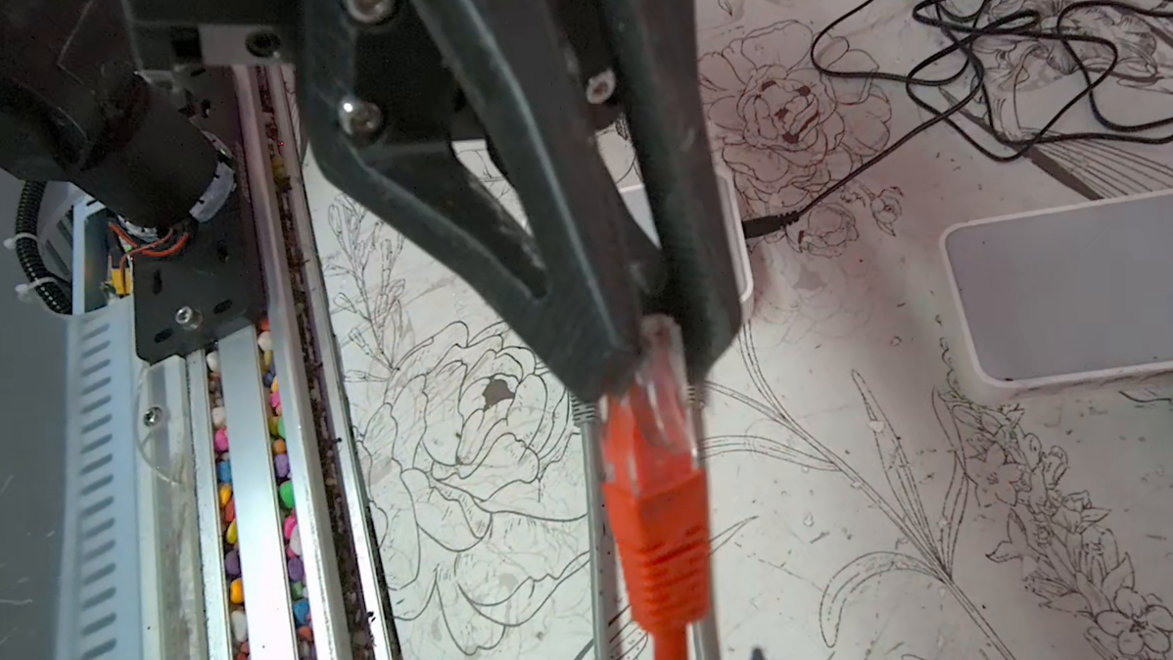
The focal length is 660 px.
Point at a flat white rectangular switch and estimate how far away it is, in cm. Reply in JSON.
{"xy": [1102, 290], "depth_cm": 25.6}
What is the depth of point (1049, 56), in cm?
32.6
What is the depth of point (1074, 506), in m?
0.250
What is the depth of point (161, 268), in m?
0.370
